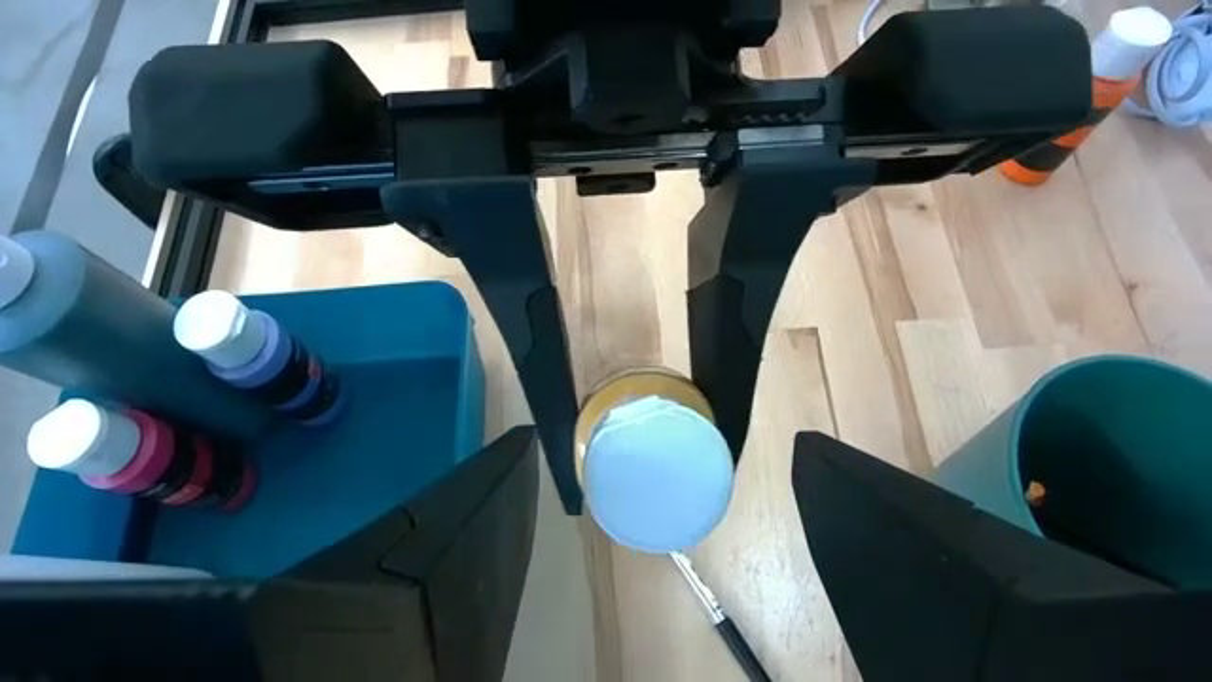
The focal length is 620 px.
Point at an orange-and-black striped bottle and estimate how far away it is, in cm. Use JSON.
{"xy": [1133, 36], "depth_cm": 28.9}
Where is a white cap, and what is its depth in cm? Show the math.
Position in the image: (658, 457)
Edges: (633, 548), (680, 406)
Span in the image = √((680 − 633)² + (548 − 406)²) = 150 px
Actual span ≈ 2.6 cm
Distance from the camera = focal length × actual span ÷ span in the image = 620 × 2.6 ÷ 150 = 10.7 cm
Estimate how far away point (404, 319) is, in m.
0.310
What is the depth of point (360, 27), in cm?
45.3
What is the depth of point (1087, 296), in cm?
34.2
